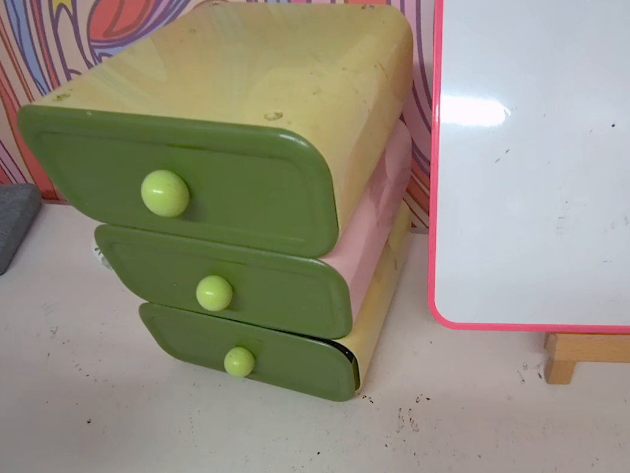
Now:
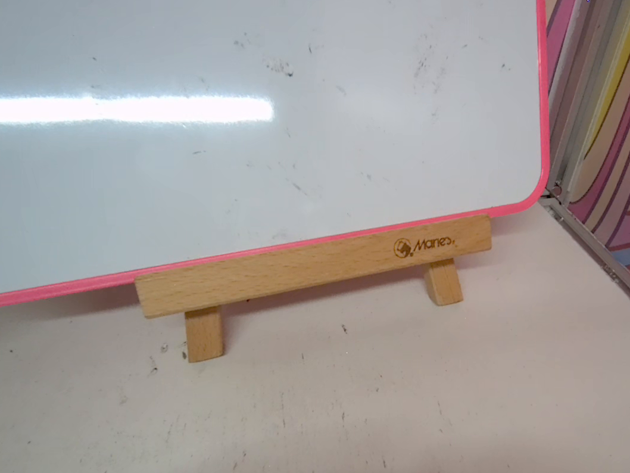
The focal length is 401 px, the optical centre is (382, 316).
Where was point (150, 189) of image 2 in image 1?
[570, 279]
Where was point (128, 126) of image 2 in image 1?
[571, 241]
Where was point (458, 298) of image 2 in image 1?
out of view
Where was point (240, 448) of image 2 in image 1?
[592, 454]
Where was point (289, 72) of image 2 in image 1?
out of view
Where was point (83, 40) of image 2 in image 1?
[566, 191]
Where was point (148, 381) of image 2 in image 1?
[521, 388]
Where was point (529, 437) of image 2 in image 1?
out of view
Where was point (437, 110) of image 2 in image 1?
out of view
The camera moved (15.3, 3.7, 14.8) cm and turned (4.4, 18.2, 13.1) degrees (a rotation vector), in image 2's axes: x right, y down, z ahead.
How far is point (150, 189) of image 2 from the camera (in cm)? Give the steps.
Match in image 1: (570, 279)
Lens distortion: small, but non-square pixels can throw off triangulation
Depth by eye ~ 20.2 cm
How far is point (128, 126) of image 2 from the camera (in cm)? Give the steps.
Match in image 1: (571, 241)
Lens distortion: small, but non-square pixels can throw off triangulation
Depth by eye ~ 19.4 cm
